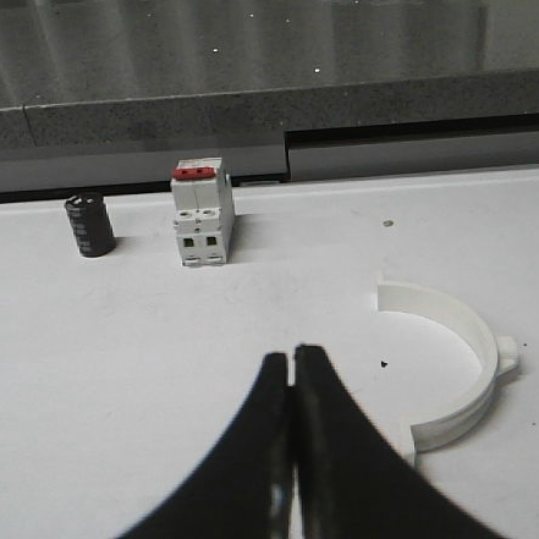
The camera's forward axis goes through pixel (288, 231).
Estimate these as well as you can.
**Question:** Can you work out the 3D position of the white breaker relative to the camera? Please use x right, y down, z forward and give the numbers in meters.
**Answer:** [-0.065, -0.035, 0.450]

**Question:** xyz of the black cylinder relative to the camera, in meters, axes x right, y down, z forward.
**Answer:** [-0.158, -0.015, 0.476]

